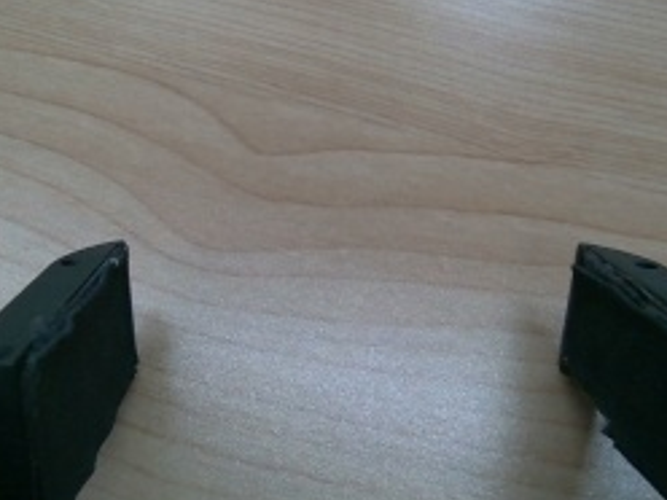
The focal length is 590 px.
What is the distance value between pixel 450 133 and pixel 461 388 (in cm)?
5.6

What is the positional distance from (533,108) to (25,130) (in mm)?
113

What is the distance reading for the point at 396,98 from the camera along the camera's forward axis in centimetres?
13.4

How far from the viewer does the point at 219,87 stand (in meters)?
0.13

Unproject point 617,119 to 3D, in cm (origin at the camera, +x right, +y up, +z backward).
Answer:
(6.3, 2.9, -13.4)

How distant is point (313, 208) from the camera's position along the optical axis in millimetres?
119

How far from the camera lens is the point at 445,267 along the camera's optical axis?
0.12m

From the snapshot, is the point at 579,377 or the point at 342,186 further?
the point at 342,186

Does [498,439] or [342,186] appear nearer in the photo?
[498,439]

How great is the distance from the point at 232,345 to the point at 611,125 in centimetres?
9.6

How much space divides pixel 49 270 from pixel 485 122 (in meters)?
0.10

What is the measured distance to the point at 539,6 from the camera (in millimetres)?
149

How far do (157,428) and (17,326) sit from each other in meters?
0.04

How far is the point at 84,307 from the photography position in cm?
7.1

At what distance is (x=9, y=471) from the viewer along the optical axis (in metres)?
0.06

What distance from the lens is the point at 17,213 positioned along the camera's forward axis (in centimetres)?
11.5

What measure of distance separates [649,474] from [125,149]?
0.11m

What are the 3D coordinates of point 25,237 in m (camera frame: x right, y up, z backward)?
(-0.061, 0.002, -0.112)

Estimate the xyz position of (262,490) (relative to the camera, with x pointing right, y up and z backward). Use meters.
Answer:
(-0.012, -0.039, -0.095)

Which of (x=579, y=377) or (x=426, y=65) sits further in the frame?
(x=426, y=65)

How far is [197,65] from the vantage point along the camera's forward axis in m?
0.14
